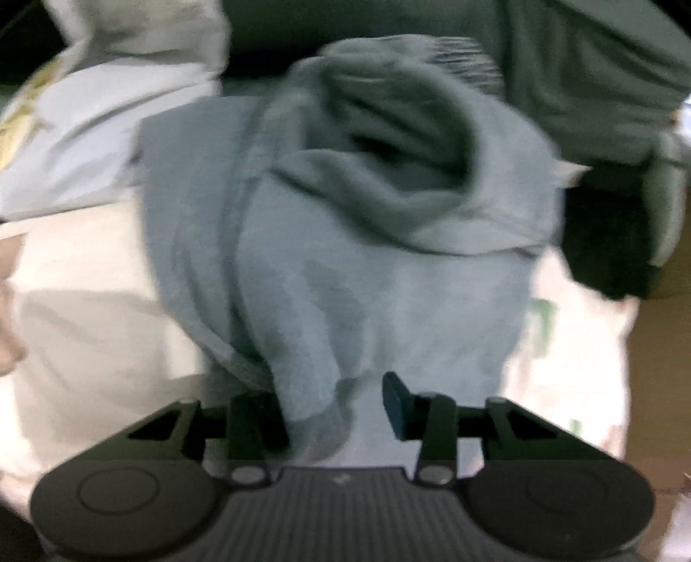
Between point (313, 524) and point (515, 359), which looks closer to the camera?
point (313, 524)

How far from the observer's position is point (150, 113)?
161mm

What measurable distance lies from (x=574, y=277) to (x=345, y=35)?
1.376 ft

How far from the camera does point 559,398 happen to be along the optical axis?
1.180ft

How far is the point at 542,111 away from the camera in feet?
0.918

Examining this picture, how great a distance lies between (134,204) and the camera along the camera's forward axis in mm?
168

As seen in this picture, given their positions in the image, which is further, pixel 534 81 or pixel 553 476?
pixel 534 81

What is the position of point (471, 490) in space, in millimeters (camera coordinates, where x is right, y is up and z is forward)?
(24, -36, 51)

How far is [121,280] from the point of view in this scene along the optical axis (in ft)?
0.549

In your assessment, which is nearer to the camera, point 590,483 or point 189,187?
point 590,483

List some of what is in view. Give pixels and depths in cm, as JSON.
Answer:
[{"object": "whitish crumpled cloth", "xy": [108, 108], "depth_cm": 14.1}]

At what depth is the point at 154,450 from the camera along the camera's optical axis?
6.2cm

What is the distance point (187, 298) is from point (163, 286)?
1.7 cm

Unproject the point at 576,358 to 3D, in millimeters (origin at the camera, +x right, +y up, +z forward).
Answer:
(343, -76, 381)

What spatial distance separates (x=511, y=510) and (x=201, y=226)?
18.1 cm

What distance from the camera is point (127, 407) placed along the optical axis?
0.534 ft

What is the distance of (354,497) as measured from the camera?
2.03 inches

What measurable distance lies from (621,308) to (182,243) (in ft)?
2.103
